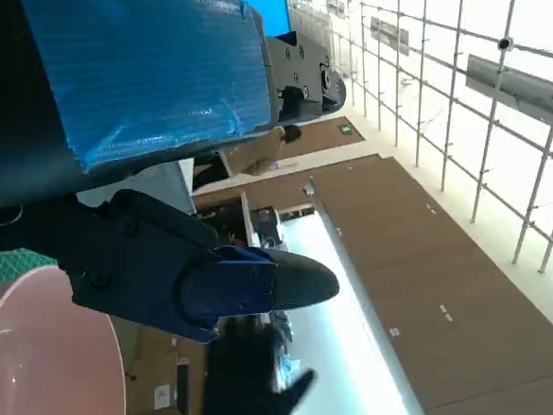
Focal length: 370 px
Input: Please report the distance between the lens and the surface at (184, 386). Tell me briefly.
Output: 6.7 feet or so.
Input: Please report the distance between the lens and the surface at (530, 355). Tell me briefly.
Output: 6.1 feet or so.
Input: Please report the distance between the lens and the surface at (532, 382). Tell me briefly.
Output: 5.8 feet or so.
Input: Please report the distance between the lens and the surface at (541, 242). Tell me briefly.
Output: 8.5 feet or so.
Input: Please report the distance between the lens and the surface at (549, 72). Tell me briefly.
Output: 7.6 feet or so.
Input: Please report the distance between the lens and the surface at (443, 291). Tell me briefly.
Output: 7.5 feet or so.
Input: Determine the distance from the surface at (532, 382) to the surface at (184, 386). Tell me briefly.
Output: Close to 5.9 feet.
Input: camera to the surface at (502, 124) distance pls
Tell me briefly.
Output: Depth: 9.1 feet.
